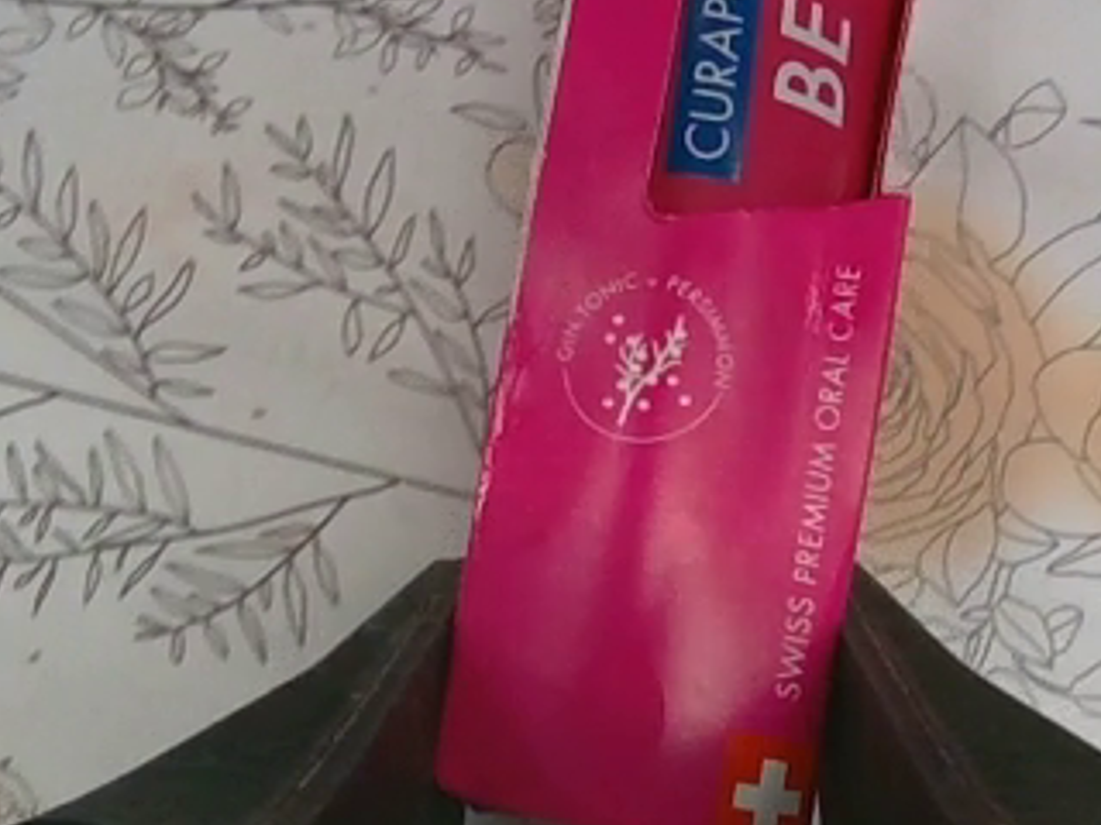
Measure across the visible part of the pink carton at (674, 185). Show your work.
Actual span: about 3.5 cm
Opposite edges: (542, 164), (905, 224)
Apparent span = sqrt((905 - 542)^2 + (224 - 164)^2) = 368 px
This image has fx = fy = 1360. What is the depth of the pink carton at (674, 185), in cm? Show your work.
Depth = focal length * actual span / apparent span = 1360 * 3.5 / 368 = 12.9 cm
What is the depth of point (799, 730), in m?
0.124
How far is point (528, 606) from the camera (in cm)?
12.4
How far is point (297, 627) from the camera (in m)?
0.152
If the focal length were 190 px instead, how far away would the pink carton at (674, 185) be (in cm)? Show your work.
Depth = focal length * actual span / apparent span = 190 * 3.5 / 368 = 1.8 cm
